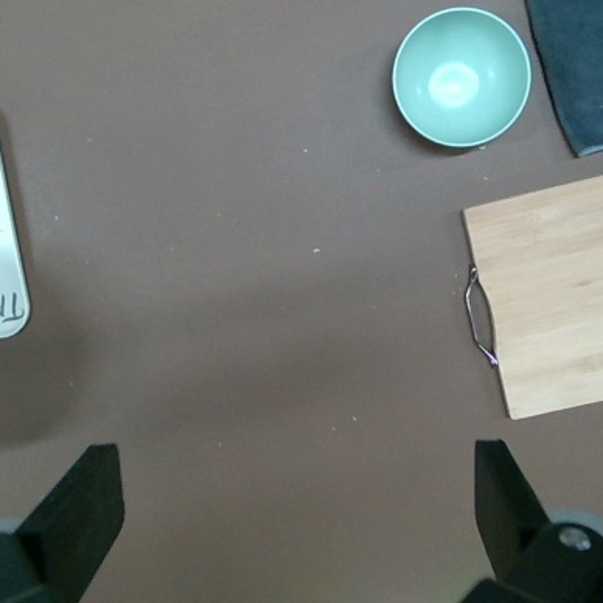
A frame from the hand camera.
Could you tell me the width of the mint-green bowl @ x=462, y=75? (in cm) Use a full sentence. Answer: The mint-green bowl @ x=462, y=75 measures 13.2 centimetres across.
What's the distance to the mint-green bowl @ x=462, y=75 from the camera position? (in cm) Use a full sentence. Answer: The distance between the lens and the mint-green bowl @ x=462, y=75 is 61.8 centimetres.
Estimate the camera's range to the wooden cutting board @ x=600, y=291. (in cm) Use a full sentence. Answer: From the viewpoint of this photo, the wooden cutting board @ x=600, y=291 is 63.7 centimetres away.
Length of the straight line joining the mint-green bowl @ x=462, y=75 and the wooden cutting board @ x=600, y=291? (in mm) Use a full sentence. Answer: The mint-green bowl @ x=462, y=75 and the wooden cutting board @ x=600, y=291 are 271 millimetres apart.
